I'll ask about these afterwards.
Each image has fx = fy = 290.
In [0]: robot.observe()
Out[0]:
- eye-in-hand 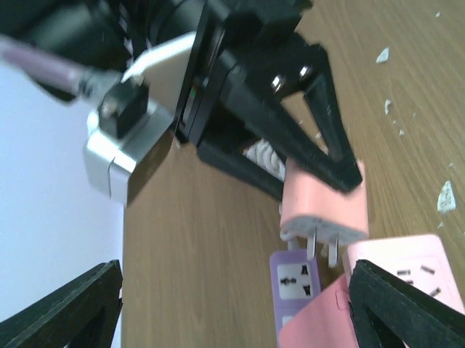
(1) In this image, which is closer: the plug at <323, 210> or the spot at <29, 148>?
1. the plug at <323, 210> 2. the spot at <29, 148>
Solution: 1
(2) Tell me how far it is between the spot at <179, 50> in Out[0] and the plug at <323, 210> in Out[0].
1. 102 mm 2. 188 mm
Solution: 1
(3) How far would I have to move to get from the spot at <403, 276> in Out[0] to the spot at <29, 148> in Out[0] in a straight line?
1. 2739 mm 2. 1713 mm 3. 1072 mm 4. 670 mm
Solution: 4
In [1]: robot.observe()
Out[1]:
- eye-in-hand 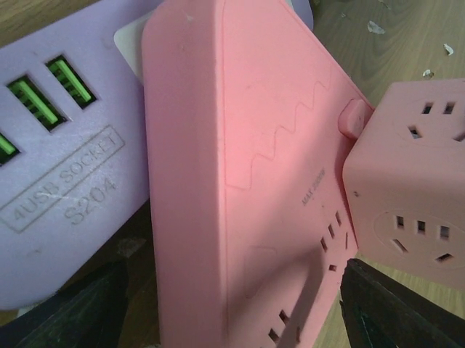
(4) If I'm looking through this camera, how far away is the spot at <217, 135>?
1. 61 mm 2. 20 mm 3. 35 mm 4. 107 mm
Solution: 1
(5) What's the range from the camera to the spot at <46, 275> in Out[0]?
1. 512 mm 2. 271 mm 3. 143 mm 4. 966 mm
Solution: 1
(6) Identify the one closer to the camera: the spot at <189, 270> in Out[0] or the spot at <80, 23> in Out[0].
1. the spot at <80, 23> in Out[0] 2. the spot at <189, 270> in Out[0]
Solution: 1
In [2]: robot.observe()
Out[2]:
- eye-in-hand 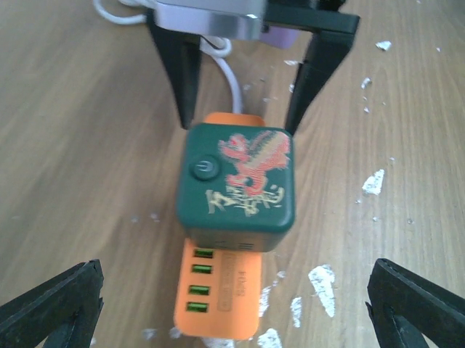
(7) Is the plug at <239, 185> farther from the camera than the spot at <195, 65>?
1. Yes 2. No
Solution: 2
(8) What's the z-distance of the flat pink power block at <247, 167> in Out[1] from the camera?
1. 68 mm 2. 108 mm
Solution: 1
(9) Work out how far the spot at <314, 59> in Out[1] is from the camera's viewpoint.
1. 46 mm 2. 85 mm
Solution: 2
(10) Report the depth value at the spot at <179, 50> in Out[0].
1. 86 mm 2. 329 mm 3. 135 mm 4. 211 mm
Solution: 3
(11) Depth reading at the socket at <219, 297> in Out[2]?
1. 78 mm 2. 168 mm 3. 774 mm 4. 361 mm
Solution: 2
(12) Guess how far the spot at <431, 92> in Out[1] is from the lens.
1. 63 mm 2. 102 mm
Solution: 2
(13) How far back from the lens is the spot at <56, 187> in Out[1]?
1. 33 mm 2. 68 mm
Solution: 2
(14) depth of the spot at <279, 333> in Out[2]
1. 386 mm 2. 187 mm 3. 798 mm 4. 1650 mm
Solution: 2
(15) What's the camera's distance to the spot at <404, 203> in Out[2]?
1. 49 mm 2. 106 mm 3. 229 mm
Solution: 3
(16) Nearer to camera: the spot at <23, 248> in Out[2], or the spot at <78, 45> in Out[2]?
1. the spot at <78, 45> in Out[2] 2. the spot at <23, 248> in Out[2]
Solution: 2
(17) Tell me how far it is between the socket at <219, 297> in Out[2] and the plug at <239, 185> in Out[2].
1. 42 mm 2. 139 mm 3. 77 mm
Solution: 3
